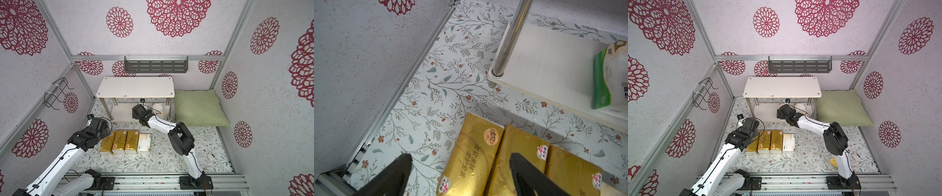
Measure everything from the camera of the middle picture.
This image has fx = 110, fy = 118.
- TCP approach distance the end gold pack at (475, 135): 0.097 m.
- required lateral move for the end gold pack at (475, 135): Right.
